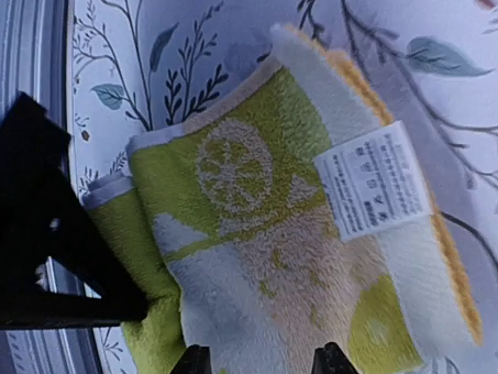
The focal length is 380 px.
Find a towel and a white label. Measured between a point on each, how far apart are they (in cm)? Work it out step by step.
Towel: at (236, 226), depth ≈ 14.9 cm
White label: at (371, 175), depth ≈ 12.2 cm
Difference across the image ≈ 5.1 cm
Depth difference = 14.9 − 12.2 = 2.7 cm
Total distance = √(difference across the image² + depth difference²) = √(5.1² + 2.7²) = 5.8 cm
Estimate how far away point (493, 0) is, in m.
0.111
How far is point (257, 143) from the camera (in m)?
0.145
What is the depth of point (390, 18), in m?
0.131
